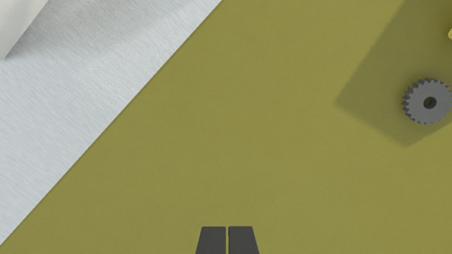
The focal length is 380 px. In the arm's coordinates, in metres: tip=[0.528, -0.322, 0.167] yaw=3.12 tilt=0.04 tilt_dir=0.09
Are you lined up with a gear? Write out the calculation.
Gear: at (433, 107)
Where the gripper would land: (233, 125)
Offset right in the picture ≈ 0.142 m
Offset up in the picture ≈ 0.015 m
Picture right, in the arm's axes = (cos(yaw), sin(yaw)) = (cos(3.12), sin(3.12)) = (-1.000, 0.022)
Picture up, in the arm's axes = (-sin(yaw), cos(yaw)) = (-0.022, -1.000)
Move = offset right · picture right + offset up · picture up = 0.142 · (-1.000, 0.022) + 0.015 · (-0.022, -1.000) = (-0.142, -0.012) m
New position = tip + move = (0.528, -0.322) + (-0.142, -0.012) = (0.386, -0.334) m
Distance to move = √((-0.142)² + (-0.012)²) = 0.143 m
Lined up (within 0.02 m)? 0.143 ≥ 0.02, so no
